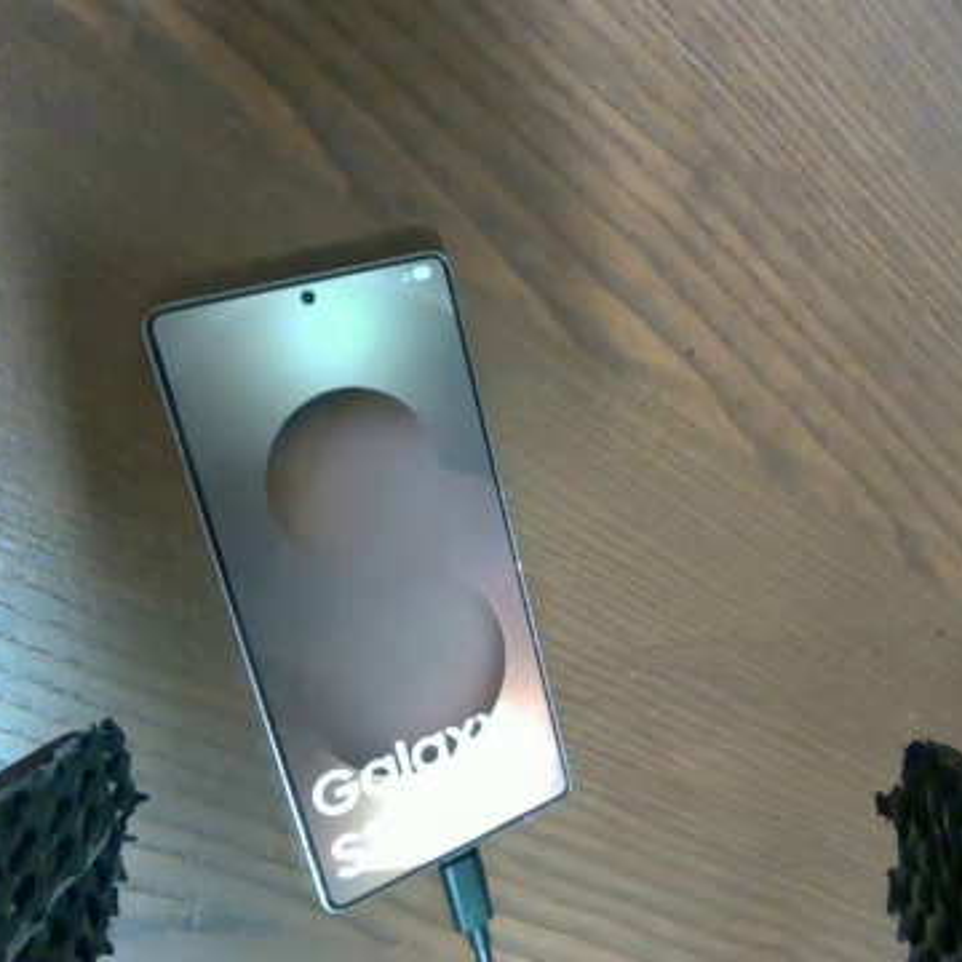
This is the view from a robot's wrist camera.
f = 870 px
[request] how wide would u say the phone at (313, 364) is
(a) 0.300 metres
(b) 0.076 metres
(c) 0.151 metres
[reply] b
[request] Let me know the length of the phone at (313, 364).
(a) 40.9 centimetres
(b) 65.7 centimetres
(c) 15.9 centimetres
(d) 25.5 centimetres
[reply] c
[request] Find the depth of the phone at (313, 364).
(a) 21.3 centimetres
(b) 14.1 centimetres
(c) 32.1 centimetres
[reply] a
